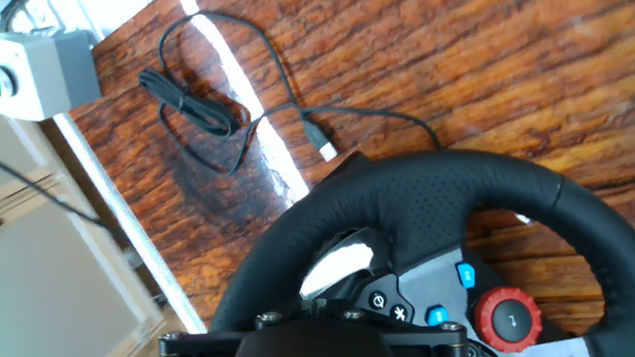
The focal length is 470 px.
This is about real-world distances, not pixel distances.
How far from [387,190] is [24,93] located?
0.38 metres

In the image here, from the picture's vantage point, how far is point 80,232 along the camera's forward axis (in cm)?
199.3

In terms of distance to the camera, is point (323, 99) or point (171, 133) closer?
point (323, 99)

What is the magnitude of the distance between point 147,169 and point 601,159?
0.44m

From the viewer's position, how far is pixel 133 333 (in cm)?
205.8

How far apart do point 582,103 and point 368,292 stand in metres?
0.20

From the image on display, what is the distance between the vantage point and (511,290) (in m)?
0.26

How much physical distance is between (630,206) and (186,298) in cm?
49.8

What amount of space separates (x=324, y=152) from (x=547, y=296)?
219mm

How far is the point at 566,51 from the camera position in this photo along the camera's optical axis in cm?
30.8

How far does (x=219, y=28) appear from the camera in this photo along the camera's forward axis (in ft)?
1.35

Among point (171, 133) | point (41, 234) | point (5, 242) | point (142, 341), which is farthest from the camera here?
point (142, 341)

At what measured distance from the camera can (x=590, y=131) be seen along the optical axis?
12.74 inches

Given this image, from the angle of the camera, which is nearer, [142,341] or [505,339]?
[505,339]

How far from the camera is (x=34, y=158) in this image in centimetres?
191.7

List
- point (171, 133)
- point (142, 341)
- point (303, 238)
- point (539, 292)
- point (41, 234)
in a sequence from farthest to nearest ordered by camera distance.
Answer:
point (142, 341)
point (41, 234)
point (171, 133)
point (539, 292)
point (303, 238)

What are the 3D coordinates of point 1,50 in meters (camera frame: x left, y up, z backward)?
(0.289, 0.117, -0.435)

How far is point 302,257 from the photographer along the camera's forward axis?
0.25 meters

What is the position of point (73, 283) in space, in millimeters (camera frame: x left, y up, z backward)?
(977, -421, -1902)

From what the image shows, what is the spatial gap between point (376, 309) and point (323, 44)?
21.4 cm

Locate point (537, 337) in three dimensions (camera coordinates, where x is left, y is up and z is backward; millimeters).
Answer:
(-123, -89, -267)

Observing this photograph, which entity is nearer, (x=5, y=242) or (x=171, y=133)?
(x=171, y=133)

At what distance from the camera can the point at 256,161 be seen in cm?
46.1
